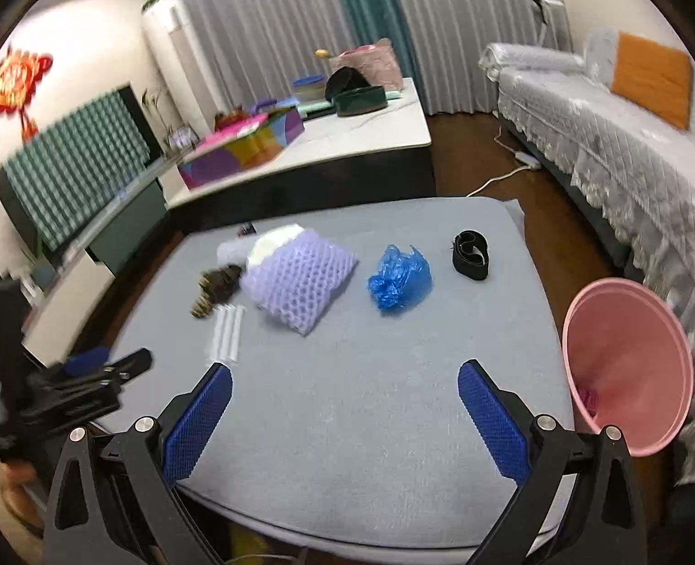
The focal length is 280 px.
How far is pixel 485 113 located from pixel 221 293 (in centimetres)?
229.3

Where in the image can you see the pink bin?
(627, 364)

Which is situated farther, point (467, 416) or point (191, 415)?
point (467, 416)

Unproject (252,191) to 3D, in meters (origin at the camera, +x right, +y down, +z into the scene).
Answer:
(-0.180, -0.173, 0.492)

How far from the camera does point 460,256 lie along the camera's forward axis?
308mm

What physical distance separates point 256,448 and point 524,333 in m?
0.29

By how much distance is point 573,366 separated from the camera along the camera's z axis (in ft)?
1.24

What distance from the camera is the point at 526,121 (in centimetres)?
93.2

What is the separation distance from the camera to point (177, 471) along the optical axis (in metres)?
0.06

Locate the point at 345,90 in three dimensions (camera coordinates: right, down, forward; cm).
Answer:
(-0.5, -55.5, 67.4)

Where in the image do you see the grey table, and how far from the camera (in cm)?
(367, 400), 24.3 cm

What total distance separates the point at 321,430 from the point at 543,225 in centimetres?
92.3

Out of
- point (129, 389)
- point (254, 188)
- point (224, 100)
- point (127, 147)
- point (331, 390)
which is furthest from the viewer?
point (224, 100)

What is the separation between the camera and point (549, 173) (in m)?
0.95

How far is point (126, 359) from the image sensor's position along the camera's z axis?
0.519ft

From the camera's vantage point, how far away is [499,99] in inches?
47.58

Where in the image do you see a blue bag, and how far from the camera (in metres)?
(400, 278), 0.297 metres

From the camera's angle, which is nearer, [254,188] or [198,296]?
[198,296]

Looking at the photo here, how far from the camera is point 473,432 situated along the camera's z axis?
194mm

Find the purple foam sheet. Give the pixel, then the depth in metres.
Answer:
(299, 282), 0.320 metres

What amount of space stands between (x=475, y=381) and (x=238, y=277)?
0.38 m

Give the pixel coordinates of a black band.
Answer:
(470, 255)
